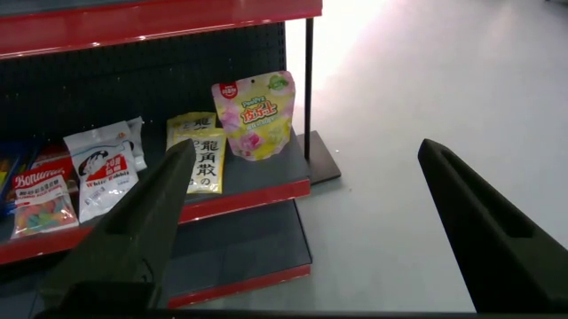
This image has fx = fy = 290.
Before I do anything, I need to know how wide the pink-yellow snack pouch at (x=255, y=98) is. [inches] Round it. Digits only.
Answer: 6
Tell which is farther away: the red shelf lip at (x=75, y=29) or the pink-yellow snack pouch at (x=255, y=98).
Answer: pink-yellow snack pouch
